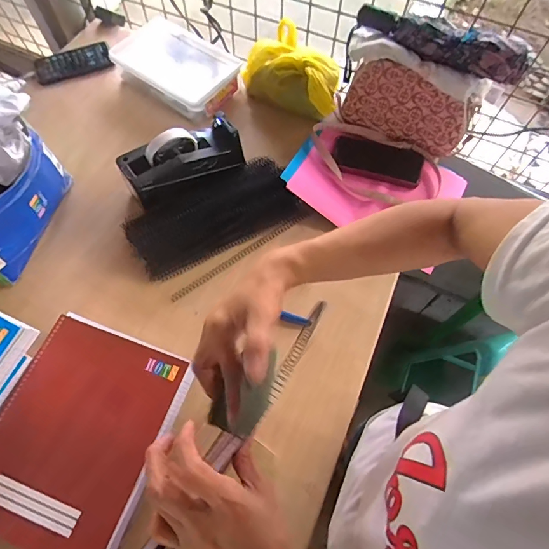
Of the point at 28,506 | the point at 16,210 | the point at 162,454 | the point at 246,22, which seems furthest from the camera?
the point at 246,22

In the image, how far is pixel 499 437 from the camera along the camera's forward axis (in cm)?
22.5

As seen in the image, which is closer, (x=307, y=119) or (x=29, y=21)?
(x=307, y=119)

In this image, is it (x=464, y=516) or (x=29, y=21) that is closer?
(x=464, y=516)

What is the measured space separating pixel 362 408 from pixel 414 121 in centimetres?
96.0

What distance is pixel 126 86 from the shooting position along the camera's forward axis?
80.9cm

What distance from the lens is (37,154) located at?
587 millimetres

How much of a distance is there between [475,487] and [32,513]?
1.617 ft

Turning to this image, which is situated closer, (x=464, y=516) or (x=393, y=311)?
(x=464, y=516)

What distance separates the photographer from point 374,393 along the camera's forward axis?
141.4 cm

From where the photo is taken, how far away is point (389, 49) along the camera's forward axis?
62.9 cm

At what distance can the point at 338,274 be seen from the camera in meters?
0.404

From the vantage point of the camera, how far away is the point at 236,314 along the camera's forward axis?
1.144 feet

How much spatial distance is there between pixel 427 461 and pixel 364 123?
0.664 meters

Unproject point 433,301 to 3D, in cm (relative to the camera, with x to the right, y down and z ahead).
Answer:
(53.1, 8.7, 135.6)

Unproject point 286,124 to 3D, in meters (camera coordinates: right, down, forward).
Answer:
(0.025, -0.317, 0.832)

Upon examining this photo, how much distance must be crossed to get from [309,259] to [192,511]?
0.735 ft

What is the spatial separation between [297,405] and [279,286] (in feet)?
0.915

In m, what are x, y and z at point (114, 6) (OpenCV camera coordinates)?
(-0.384, -0.643, 0.922)

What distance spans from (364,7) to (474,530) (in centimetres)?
73.3

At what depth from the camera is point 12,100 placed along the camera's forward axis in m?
0.569

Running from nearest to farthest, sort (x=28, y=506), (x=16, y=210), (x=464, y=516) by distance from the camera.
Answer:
(x=464, y=516)
(x=28, y=506)
(x=16, y=210)

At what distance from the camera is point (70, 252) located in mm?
655
